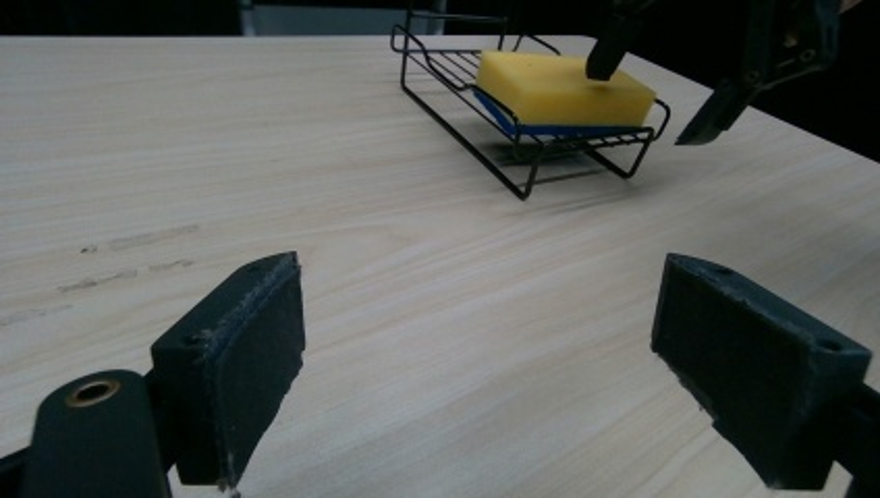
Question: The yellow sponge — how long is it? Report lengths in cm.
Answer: Approximately 12.3cm.

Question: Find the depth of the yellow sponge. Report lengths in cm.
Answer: Approximately 29.0cm.

